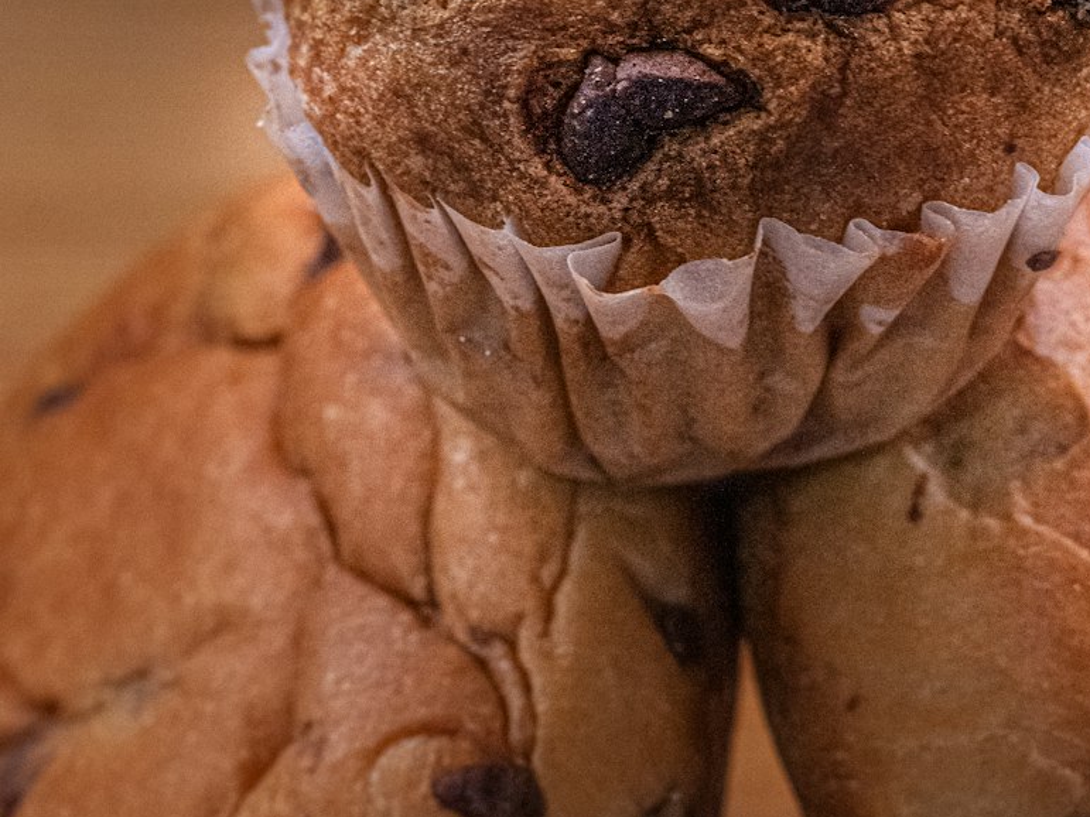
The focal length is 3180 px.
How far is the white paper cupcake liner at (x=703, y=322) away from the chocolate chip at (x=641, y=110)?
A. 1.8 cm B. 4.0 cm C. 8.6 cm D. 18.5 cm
A

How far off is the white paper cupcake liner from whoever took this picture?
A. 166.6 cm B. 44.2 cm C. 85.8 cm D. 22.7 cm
D

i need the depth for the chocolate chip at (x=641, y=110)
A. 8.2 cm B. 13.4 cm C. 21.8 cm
C

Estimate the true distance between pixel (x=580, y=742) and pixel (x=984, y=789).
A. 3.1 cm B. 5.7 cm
A

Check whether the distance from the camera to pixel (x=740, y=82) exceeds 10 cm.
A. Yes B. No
A

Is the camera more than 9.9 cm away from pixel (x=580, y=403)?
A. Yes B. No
A

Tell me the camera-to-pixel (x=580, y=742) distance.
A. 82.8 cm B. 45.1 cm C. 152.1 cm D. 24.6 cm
D

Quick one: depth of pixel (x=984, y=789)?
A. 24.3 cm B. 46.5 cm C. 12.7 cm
A

